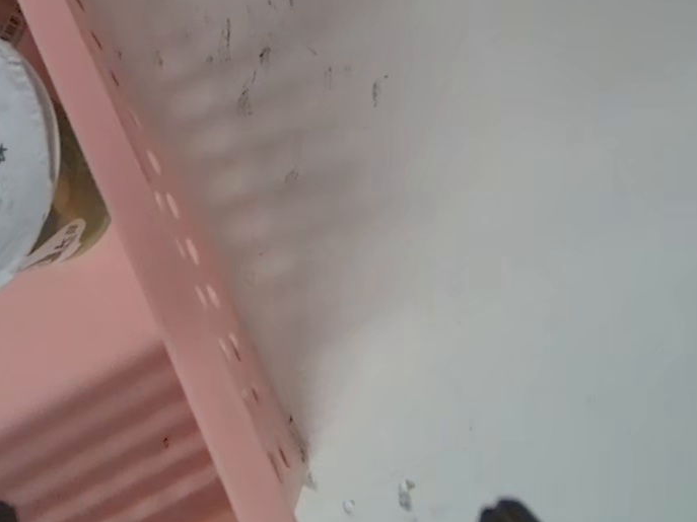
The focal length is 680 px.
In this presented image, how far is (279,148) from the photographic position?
22.9 centimetres

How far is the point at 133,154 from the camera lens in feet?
0.49

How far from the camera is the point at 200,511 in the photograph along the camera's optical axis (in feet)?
0.75

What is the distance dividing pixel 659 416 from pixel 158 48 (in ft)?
0.63

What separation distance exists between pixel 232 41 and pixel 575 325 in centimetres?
13.9

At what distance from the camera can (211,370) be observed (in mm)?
148

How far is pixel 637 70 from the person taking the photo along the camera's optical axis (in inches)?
8.75

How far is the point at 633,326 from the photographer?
0.730 feet

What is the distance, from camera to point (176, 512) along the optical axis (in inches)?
9.00

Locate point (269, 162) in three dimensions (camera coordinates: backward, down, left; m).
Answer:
(-0.229, -0.032, 0.028)

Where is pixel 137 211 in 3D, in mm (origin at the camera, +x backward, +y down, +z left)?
(-150, -11, 48)

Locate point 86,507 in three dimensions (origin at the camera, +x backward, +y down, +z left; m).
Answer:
(-0.231, 0.076, 0.089)

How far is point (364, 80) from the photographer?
0.746 ft

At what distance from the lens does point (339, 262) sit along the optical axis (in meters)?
0.23

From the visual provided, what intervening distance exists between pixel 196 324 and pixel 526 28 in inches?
5.66

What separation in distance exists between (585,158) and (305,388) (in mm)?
110

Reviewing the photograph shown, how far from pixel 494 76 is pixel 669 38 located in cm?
5.2
